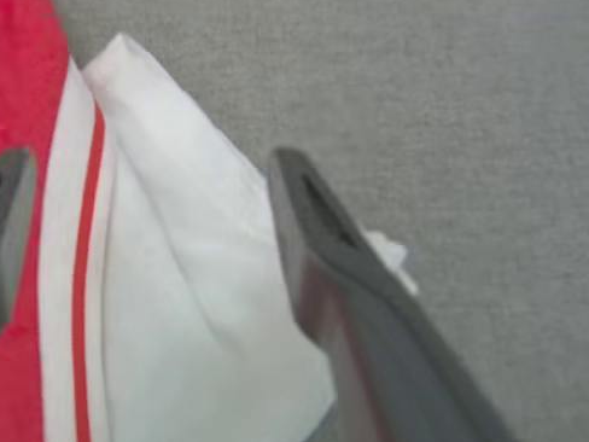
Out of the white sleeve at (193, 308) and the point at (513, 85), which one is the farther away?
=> I'd go with the point at (513, 85).
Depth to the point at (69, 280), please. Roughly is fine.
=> 156 mm or so.
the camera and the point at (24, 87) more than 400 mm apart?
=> no
